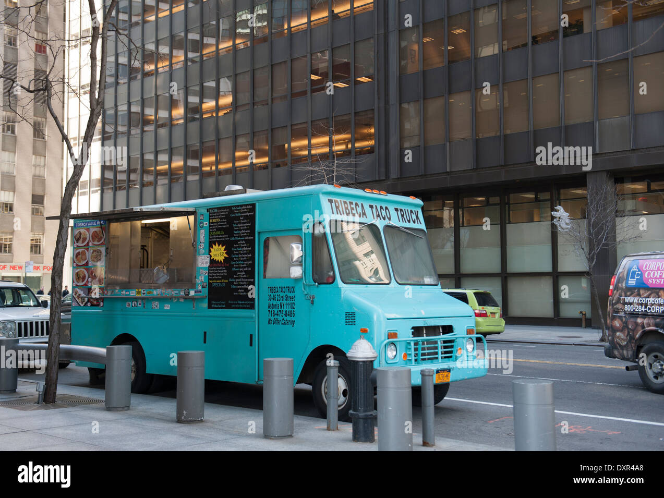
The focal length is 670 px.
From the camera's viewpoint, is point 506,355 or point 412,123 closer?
point 506,355

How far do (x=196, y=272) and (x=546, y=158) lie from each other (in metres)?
22.6

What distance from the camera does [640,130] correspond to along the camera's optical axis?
2743 cm

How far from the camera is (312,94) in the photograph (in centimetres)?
3719

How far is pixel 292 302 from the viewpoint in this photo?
9530 millimetres

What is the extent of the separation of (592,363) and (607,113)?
15.8 meters

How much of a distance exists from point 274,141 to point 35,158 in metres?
39.7

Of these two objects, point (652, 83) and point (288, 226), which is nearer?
point (288, 226)

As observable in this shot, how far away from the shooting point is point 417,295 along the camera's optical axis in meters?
9.65

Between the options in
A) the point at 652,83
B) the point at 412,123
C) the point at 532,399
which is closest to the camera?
the point at 532,399

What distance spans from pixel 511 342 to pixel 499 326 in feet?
2.86

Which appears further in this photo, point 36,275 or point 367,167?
point 36,275

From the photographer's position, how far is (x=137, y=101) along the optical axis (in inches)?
1837

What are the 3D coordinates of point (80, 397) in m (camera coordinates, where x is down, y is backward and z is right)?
(2.39, -10.72, -4.04)

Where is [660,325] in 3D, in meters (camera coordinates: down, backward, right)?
(1.28, -11.27, 5.53)

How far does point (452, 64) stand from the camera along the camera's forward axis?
32.7m

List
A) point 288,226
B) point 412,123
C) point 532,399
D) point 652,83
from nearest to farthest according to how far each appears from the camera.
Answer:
1. point 532,399
2. point 288,226
3. point 652,83
4. point 412,123

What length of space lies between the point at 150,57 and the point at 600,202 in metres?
33.0

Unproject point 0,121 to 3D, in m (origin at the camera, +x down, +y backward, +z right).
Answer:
(-11.21, -58.85, -29.19)

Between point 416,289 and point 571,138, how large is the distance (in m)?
22.0

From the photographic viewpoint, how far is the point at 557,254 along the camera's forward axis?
30.8 m

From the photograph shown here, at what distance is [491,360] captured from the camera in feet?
55.1

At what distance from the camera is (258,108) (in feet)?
130
